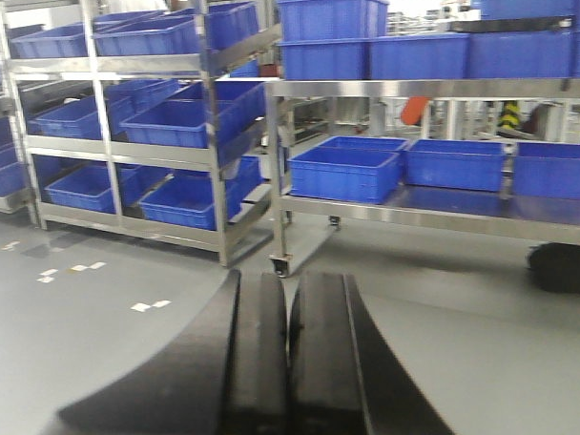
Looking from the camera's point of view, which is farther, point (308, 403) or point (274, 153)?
point (274, 153)

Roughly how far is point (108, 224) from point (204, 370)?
99.04 inches

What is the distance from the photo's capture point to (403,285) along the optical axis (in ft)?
6.430

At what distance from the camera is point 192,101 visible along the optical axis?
7.546 feet

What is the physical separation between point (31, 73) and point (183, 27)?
37.05 inches

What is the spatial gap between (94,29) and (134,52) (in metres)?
0.249

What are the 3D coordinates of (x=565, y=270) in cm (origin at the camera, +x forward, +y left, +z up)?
(185.5, -105.3, -20.2)

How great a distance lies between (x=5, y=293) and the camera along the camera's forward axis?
201.6cm

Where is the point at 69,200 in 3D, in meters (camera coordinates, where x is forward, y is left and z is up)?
(2.508, 1.179, 0.089)

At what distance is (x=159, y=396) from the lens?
68 millimetres

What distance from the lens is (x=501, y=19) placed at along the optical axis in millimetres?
1686

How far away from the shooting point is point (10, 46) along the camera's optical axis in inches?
92.83

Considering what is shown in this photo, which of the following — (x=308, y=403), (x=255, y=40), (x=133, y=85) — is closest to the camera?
(x=308, y=403)

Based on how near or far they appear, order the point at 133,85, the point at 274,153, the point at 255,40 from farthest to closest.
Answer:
the point at 133,85, the point at 255,40, the point at 274,153

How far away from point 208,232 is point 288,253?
1.326ft

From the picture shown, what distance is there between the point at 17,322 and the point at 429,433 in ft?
6.776

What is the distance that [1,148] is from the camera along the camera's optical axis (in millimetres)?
2743

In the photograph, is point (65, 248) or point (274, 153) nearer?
point (274, 153)

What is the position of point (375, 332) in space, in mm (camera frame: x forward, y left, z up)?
(97, -17, -23)

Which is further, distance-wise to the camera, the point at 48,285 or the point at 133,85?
the point at 133,85

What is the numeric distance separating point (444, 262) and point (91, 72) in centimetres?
182.8

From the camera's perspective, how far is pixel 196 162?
2.056 m

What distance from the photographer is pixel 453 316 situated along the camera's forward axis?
5.746ft
